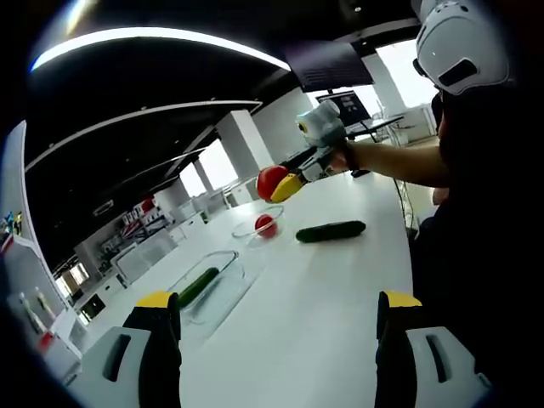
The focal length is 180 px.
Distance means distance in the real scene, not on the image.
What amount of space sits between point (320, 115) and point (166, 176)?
7168 millimetres

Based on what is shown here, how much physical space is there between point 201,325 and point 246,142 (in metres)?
4.225

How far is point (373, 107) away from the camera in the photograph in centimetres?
346.0

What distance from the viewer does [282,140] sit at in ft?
16.643

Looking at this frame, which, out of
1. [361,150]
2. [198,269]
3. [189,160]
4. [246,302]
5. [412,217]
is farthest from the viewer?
[189,160]

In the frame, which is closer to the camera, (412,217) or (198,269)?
(198,269)

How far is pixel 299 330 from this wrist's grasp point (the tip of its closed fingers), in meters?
0.134

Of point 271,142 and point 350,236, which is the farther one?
point 271,142

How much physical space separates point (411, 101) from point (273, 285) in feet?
16.120

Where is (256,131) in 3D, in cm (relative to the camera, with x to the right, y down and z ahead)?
(-57.2, -196.6, 437.7)

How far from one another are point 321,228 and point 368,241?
107mm

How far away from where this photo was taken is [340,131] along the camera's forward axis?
28.6cm

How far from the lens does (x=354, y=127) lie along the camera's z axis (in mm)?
838

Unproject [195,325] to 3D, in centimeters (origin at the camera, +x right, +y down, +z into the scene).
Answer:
(-16.2, 23.4, 26.9)

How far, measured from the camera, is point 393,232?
27.6cm

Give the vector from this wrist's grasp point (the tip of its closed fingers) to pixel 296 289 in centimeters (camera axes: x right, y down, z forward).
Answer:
(3.2, 8.7, 15.0)

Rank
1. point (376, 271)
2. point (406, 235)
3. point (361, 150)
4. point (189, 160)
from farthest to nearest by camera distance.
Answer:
point (189, 160)
point (361, 150)
point (406, 235)
point (376, 271)

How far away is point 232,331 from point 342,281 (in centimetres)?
19.1

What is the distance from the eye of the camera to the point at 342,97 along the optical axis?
2.841ft

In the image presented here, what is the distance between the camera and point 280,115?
15.639 ft

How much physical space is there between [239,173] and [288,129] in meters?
1.909

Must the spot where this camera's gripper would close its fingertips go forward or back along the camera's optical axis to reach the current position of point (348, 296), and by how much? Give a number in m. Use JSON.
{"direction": "forward", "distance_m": 0.085}

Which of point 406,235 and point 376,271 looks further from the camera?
point 406,235

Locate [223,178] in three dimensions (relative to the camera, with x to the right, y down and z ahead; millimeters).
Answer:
(-1848, -930, 5783)

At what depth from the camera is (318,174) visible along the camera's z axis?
0.291m

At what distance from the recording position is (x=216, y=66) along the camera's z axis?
2.303 m

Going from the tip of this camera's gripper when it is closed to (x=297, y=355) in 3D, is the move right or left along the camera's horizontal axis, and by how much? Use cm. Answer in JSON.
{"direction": "right", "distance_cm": 2.6}
